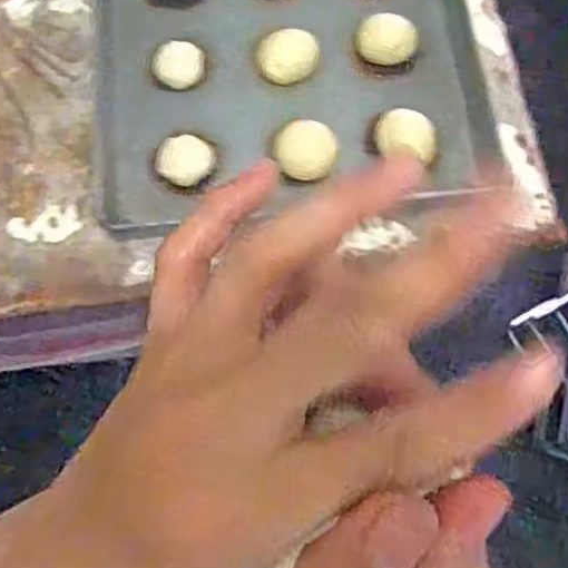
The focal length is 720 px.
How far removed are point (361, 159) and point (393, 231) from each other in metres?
0.090

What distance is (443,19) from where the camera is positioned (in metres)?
0.809

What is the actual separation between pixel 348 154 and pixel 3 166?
0.371m

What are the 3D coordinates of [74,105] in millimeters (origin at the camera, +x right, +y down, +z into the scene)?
(-238, -205, 807)

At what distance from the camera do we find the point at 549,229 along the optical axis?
76.2cm

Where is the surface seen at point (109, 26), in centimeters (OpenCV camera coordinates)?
(-20.0, -29.7, 79.8)

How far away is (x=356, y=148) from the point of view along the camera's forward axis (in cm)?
78.8

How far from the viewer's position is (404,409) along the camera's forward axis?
18.7 cm

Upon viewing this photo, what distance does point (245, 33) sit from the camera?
828mm

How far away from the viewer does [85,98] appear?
2.654 ft

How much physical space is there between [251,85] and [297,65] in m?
0.065

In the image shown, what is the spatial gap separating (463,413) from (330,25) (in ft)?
2.396

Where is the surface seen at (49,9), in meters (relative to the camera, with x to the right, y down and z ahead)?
(-0.287, -0.336, 0.846)

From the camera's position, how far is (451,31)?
0.801 metres

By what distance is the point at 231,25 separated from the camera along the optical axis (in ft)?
2.718

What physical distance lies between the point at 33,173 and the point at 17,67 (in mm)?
130

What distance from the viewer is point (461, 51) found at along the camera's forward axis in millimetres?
790

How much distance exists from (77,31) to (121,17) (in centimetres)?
5.3
